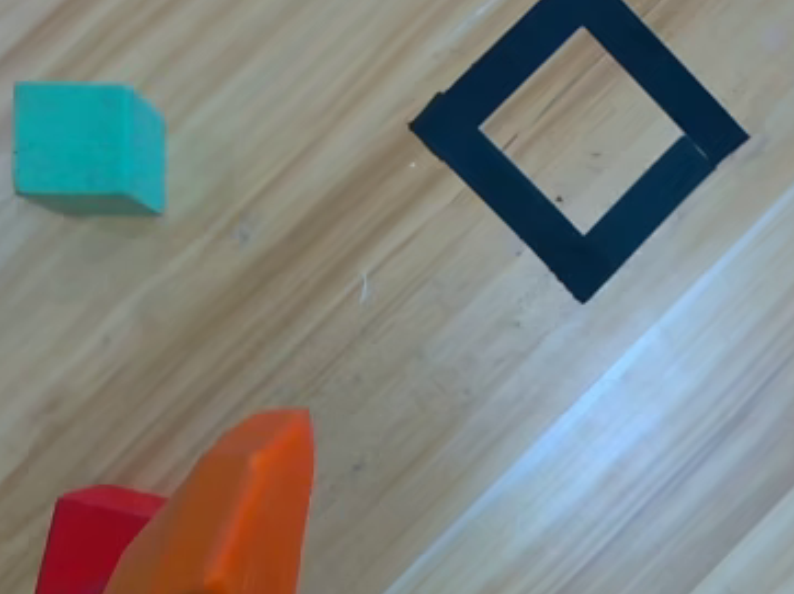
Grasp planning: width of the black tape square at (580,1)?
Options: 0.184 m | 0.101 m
0.101 m
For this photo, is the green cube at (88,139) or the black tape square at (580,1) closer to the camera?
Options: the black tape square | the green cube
the green cube
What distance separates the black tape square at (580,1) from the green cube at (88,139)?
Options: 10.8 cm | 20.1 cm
20.1 cm
